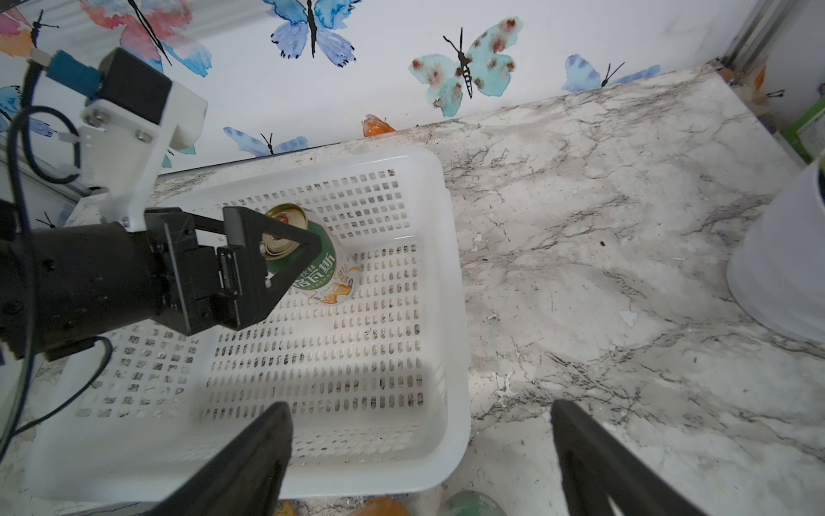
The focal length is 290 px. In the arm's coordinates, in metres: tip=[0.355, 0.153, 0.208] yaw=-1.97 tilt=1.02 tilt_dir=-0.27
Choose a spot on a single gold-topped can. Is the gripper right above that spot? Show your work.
Single gold-topped can: pixel (331, 273)
Going straight down, the gripper lands at: (447, 431)
Offset right in the image ~ -0.112 m
Offset up in the image ~ 0.126 m
Image right, in the arm's axes = (cos(yaw), sin(yaw)) = (cos(-1.97), sin(-1.97)) = (-0.389, -0.921)
Image up, in the arm's axes = (-sin(yaw), cos(yaw)) = (0.921, -0.389)
Move = offset right * image right + offset up * image up = -0.112 * (-0.389, -0.921) + 0.126 * (0.921, -0.389) = (0.160, 0.054) m
New position = tip + move = (0.355, 0.153) + (0.160, 0.054) = (0.515, 0.207) m
Length of the move = sqrt(0.160**2 + 0.054**2) = 0.169 m
Lined up (within 0.02 m)? 0.169 >= 0.02, so no
